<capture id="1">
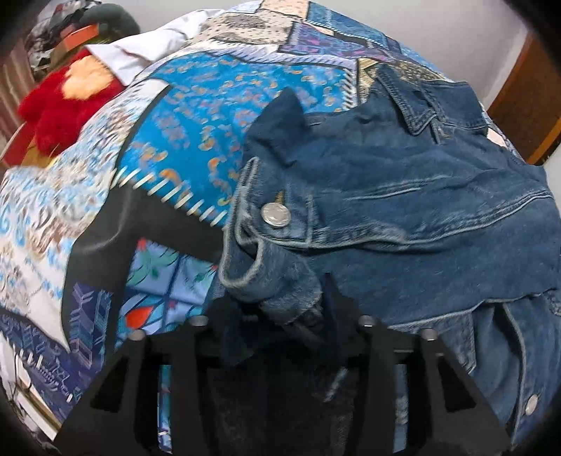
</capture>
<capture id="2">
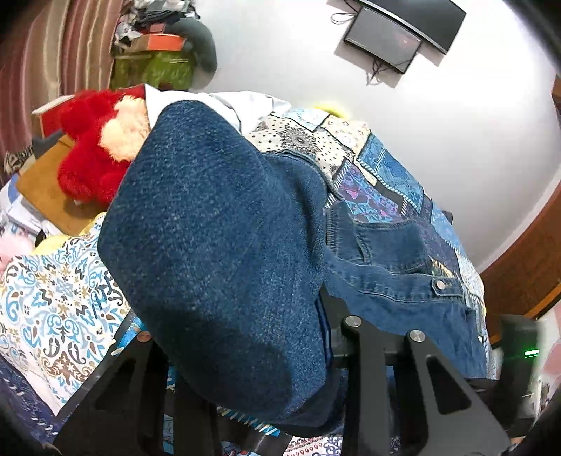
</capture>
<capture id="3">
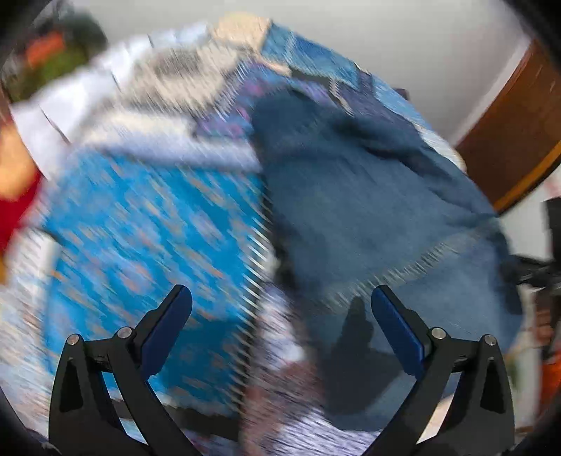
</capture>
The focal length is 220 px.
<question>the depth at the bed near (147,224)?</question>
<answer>0.203 m</answer>
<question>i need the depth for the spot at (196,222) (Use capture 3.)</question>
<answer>0.219 m</answer>
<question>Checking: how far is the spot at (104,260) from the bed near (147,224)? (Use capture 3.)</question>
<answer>0.065 m</answer>
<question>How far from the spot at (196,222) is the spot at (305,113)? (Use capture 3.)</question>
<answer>0.172 m</answer>
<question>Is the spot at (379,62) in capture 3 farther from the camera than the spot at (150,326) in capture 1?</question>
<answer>yes</answer>
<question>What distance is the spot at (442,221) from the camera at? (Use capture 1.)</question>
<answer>0.137 m</answer>
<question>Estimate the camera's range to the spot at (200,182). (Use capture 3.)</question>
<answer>0.226 m</answer>
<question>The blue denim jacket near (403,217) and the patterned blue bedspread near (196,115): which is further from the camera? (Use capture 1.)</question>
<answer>the patterned blue bedspread</answer>
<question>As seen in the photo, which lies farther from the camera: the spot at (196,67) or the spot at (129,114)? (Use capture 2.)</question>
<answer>the spot at (196,67)</answer>
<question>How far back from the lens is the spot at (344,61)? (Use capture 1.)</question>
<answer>0.249 m</answer>
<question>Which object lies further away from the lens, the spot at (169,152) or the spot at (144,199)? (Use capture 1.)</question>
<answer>the spot at (169,152)</answer>
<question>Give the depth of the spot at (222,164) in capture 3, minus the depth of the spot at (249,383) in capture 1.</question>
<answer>0.132 m</answer>
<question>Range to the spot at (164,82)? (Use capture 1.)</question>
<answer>0.169 m</answer>
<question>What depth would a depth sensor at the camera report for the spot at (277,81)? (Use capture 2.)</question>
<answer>1.172 m</answer>
